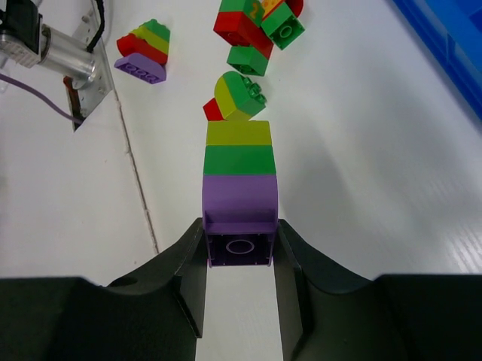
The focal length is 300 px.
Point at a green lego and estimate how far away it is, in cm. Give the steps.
Location: (282, 26)
Opposite edges: (271, 13), (294, 39)
Size in pixels = sqrt((294 - 271)**2 + (39 - 13)**2) = 35 px
True size ~ 3.5 cm
Depth = focal length * true size / size in pixels = 300 * 3.5 / 35 = 30.0 cm
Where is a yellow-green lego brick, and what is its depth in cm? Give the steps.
Location: (223, 133)
Opposite edges: (207, 133), (269, 133)
Size in pixels = 269 - 207 = 62 px
True size ~ 3.1 cm
Depth = focal length * true size / size in pixels = 300 * 3.1 / 62 = 15.0 cm
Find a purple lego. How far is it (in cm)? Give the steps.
Location: (136, 64)
Opposite edges: (122, 58), (166, 78)
Size in pixels = sqrt((166 - 122)**2 + (78 - 58)**2) = 48 px
True size ~ 6.2 cm
Depth = focal length * true size / size in pixels = 300 * 6.2 / 48 = 38.8 cm
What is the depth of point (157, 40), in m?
0.413
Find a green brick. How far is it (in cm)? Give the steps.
Location: (223, 159)
Opposite edges: (205, 160), (273, 160)
Size in pixels = 273 - 205 = 68 px
True size ~ 3.1 cm
Depth = focal length * true size / size in pixels = 300 * 3.1 / 68 = 13.7 cm
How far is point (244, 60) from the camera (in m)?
0.311
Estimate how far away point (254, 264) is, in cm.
15.0
